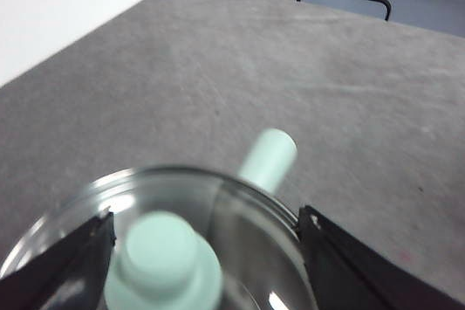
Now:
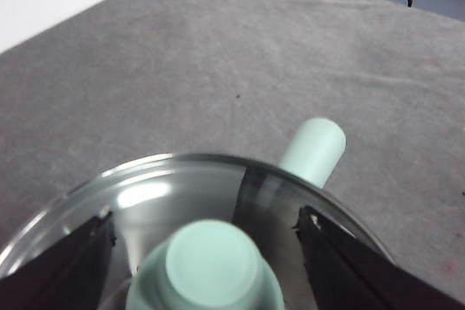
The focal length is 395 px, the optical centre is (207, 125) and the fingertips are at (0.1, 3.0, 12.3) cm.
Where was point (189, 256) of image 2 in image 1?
[143, 240]
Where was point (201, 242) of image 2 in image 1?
[153, 229]
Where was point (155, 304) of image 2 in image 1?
[126, 280]
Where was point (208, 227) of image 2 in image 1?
[158, 218]
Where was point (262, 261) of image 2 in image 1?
[202, 242]
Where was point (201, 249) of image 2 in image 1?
[152, 234]
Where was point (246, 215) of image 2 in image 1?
[211, 216]
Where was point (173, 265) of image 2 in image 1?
[132, 247]
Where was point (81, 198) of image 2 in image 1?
[74, 205]
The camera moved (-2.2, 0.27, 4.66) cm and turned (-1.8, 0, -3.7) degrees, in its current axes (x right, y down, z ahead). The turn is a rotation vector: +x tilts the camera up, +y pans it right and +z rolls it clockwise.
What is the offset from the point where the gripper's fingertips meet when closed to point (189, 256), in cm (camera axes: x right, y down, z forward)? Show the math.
Same point in image 1: (143, 240)
Lens distortion: small
With the camera's turn undone = (143, 240) rotated by (1.8, 0, 3.7) degrees = (137, 222)
Disparity in x = 137 - 189 = -52 px
Pixels from centre = 137 - 207 = -70 px
Depth = (focal length * move right - pixels from centre * move ahead) / disparity = (395 * (-2.2) - (-70) * 4.66) / (-52) = (-869 - (-326.2)) / (-52) = -542.8 / (-52) = 10.4 cm
Right of the camera = (x - centre x) * depth / focal length = (189 - 207) * 10.4 / 395 = -0.5 cm
Down from the camera = (y - centre y) * depth / focal length = (256 - 125) * 10.4 / 395 = 3.4 cm
From the fingertips = (right, down, depth) - fingertips = (-0.5, 3.4, 10.4) - (0.1, 3.0, 12.3) = (-0.6, 0.4, -1.9) cm
Is that point where the fingertips would close? yes
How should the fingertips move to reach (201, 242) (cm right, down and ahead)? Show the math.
Same point in image 1: (153, 229)
Lens distortion: small
With the camera's turn undone = (153, 229) rotated by (1.8, 0, 3.7) degrees = (147, 212)
Disparity in x = 147 - 201 = -54 px
Pixels from centre = 147 - 207 = -60 px
Depth = (focal length * move right - pixels from centre * move ahead) / disparity = (395 * (-2.2) - (-60) * 4.66) / (-54) = (-869 - (-279.6)) / (-54) = -589.4 / (-54) = 10.9 cm
Right of the camera = (x - centre x) * depth / focal length = (201 - 207) * 10.9 / 395 = -0.2 cm
Down from the camera = (y - centre y) * depth / focal length = (242 - 125) * 10.9 / 395 = 3.2 cm
From the fingertips = (right, down, depth) - fingertips = (-0.2, 3.2, 10.9) - (0.1, 3.0, 12.3) = (-0.3, 0.2, -1.4) cm
Is that point where the fingertips would close? yes
